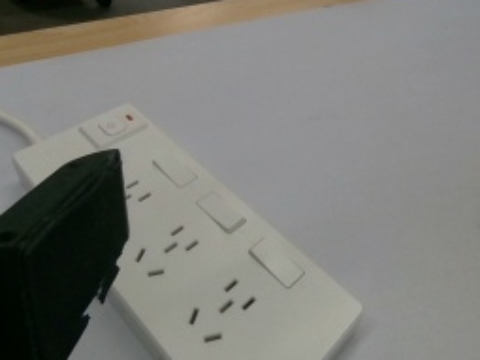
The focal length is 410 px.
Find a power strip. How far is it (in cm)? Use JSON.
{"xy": [230, 302], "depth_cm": 19.9}
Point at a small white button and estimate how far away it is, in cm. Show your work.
Pixel: (268, 253)
Opposite edges: (258, 242), (296, 281)
Size in the image = √((296 - 258)² + (281 - 242)²) = 54 px
Actual size ≈ 2.9 cm
Distance from the camera = focal length × actual size / size in the image = 410 × 2.9 / 54 = 22.0 cm
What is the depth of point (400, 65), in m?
0.42
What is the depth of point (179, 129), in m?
0.32
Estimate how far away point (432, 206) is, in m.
0.29
